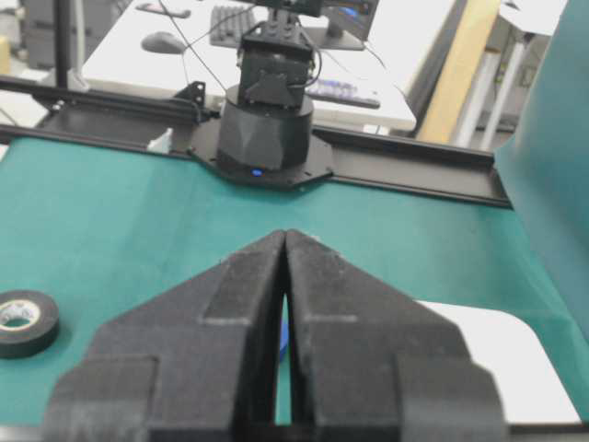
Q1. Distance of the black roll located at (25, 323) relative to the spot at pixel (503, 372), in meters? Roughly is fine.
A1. 0.43 metres

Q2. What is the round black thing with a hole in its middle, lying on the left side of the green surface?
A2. It is a roll of black tape.

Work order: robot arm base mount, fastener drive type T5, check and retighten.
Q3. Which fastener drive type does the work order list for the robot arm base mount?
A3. T5

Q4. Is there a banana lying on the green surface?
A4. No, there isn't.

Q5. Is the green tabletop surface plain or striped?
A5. Plain

